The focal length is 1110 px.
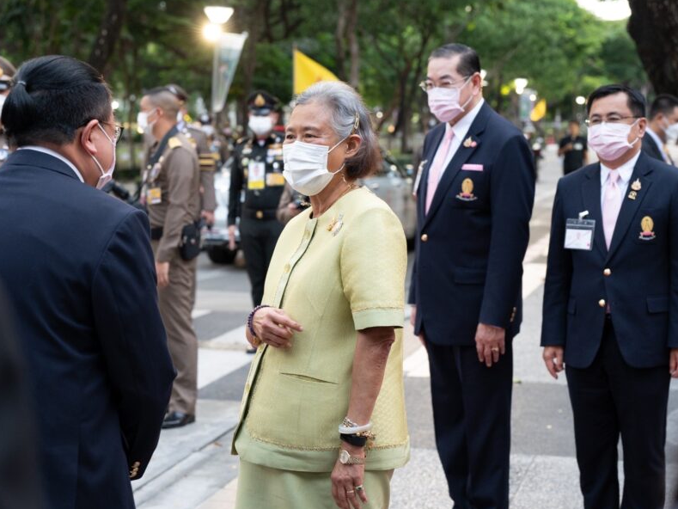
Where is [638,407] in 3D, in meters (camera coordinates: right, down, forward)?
(1.18, 0.60, 4.39)

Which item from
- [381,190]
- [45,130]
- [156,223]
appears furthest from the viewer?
[381,190]

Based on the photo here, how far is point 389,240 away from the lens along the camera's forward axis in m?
3.38

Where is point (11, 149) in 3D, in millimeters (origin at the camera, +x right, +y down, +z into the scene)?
(-921, -296, 3119)

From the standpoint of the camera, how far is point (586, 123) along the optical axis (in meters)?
4.62

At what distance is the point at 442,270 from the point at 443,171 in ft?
1.40

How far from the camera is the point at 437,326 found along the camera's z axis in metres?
4.80

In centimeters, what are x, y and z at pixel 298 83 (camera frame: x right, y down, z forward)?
(-59, -248, 1611)

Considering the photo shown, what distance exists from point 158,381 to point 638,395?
221 cm

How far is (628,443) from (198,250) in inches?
140

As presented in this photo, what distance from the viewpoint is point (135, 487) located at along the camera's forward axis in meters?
5.89

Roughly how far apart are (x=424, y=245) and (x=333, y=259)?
5.06 ft

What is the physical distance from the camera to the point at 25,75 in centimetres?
296

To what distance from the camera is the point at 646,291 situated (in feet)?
14.3

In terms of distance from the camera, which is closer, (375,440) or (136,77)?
(375,440)

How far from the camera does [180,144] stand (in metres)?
7.02

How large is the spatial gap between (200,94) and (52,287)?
3355 centimetres

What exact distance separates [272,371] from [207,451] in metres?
3.24

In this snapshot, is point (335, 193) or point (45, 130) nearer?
point (45, 130)

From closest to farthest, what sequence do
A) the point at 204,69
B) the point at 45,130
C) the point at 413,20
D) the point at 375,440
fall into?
the point at 45,130 → the point at 375,440 → the point at 204,69 → the point at 413,20

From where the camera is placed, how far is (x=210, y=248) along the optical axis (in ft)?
52.1

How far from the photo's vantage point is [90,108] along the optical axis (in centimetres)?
300

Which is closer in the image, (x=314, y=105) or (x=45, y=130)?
(x=45, y=130)
